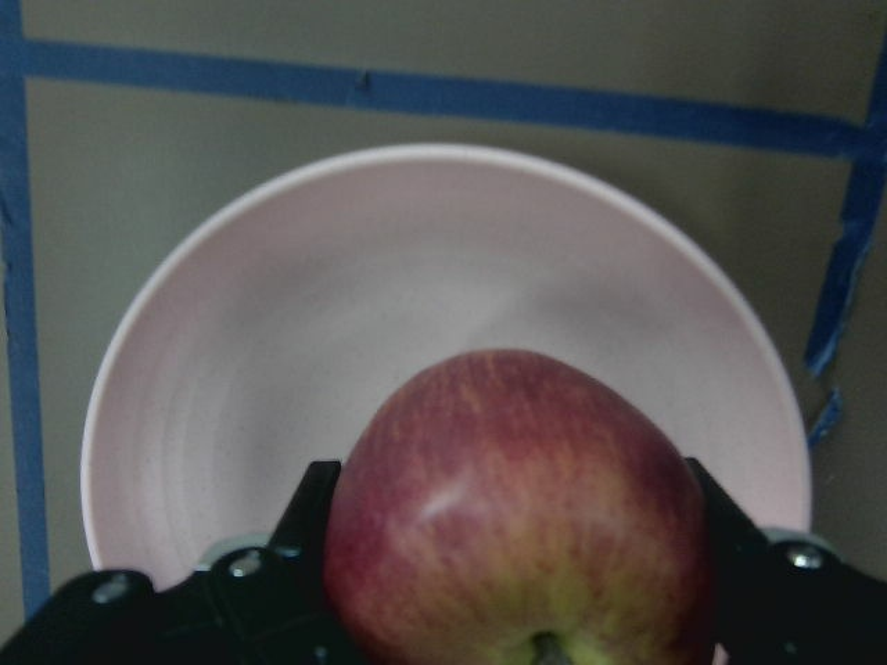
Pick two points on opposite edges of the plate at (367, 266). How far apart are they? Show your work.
Actual size ≈ 16.8 cm
Edge pixels: (95, 384), (758, 321)
Apparent size = √((758 - 95)² + (384 - 321)²) = 666 px
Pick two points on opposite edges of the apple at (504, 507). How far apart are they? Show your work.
Actual size ≈ 6.7 cm
Edge pixels: (331, 507), (703, 507)
Apparent size = 703 - 331 = 372 px
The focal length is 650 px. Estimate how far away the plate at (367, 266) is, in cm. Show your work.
Depth = focal length × actual size / apparent size = 650 × 16.8 / 666 = 16.4 cm
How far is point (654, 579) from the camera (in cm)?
10.1
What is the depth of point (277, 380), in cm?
19.0
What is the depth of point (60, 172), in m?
0.186
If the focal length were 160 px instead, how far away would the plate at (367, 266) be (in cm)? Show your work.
Depth = focal length × actual size / apparent size = 160 × 16.8 / 666 = 4.0 cm
